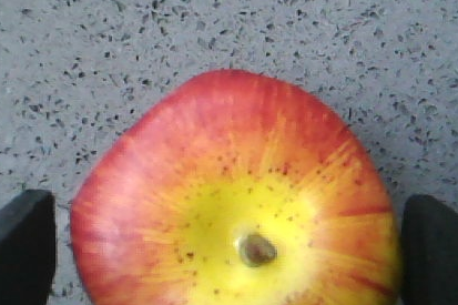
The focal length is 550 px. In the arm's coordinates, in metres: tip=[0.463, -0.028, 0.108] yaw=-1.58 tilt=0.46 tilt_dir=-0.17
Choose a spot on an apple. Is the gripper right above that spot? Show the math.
Apple: at (234, 230)
Going straight down, the gripper lands at: (231, 231)
Error right in the picture ≈ -0.002 m
Error up in the picture ≈ 0.004 m
Picture right, in the arm's axes = (cos(yaw), sin(yaw)) = (cos(-1.58), sin(-1.58)) = (-0.009, -1.000)
Picture up, in the arm's axes = (-sin(yaw), cos(yaw)) = (1.000, -0.009)
Move = error right * picture right + error up * picture up = -0.002 * (-0.009, -1.000) + 0.004 * (1.000, -0.009) = (0.004, 0.002) m
Target = tip + move = (0.463, -0.028) + (0.004, 0.002) = (0.467, -0.026) m
Distance to move = sqrt(0.004^2 + 0.002^2) = 0.004 m
Lined up (within 0.02 m)? 0.004 < 0.02, so yes
